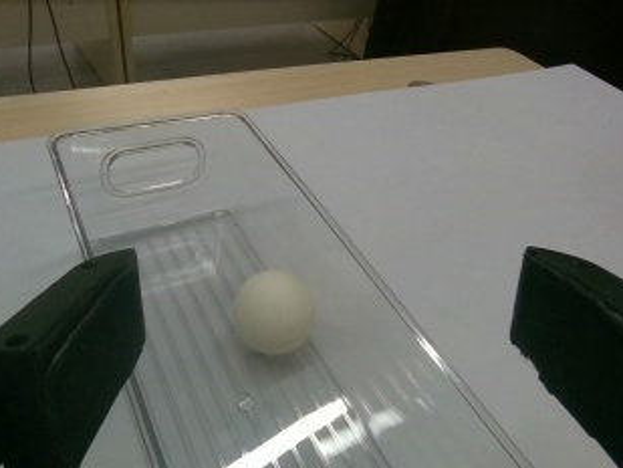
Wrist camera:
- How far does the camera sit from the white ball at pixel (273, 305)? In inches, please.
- 7.8in.
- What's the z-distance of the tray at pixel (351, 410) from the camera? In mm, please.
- 211mm.
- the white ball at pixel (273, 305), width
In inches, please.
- 1.4in.
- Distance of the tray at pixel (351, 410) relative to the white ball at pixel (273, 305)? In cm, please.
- 6.6cm.
